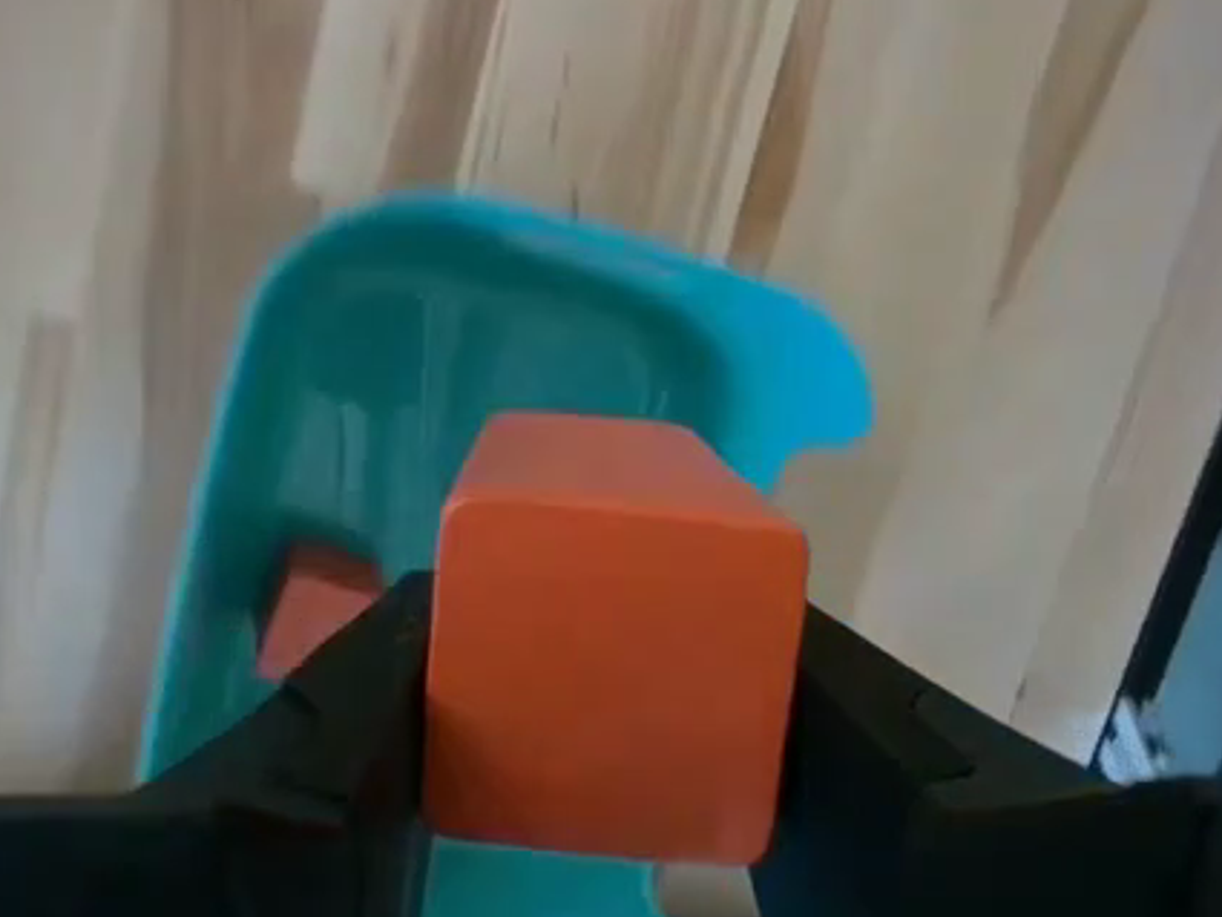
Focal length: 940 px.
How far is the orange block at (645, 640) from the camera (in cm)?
7.6
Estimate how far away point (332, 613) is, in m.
0.244
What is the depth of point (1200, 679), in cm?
39.5
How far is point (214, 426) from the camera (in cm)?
25.8
